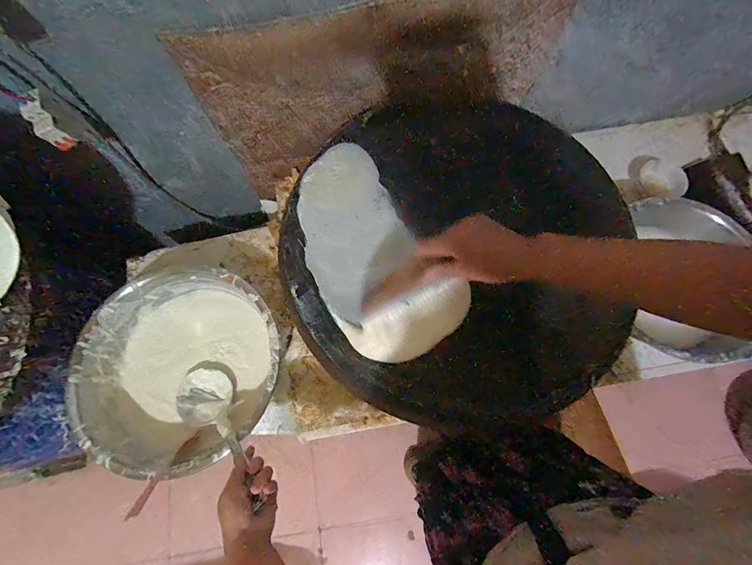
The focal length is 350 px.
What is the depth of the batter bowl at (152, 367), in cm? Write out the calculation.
Opposite edges: (67, 375), (278, 373)
True size ≈ 43.5 cm
Apparent size = sqrt((278 - 67)^2 + (375 - 373)^2) = 211 px
Distance = focal length * true size / apparent size = 350 * 43.5 / 211 = 72.2 cm
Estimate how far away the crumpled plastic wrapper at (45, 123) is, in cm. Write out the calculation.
Opposite edges: (28, 92), (73, 148)
True size ≈ 11.9 cm
Apparent size = sqrt((73 - 28)^2 + (148 - 92)^2) = 72 px
Distance = focal length * true size / apparent size = 350 * 11.9 / 72 = 57.8 cm
